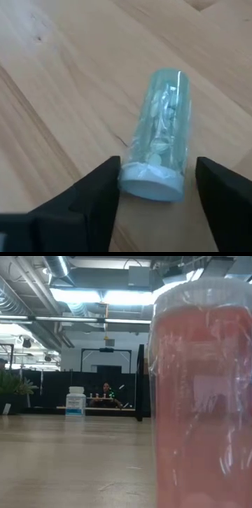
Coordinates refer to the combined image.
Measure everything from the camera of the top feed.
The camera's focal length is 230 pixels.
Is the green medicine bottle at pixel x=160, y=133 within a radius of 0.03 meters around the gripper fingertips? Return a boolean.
True
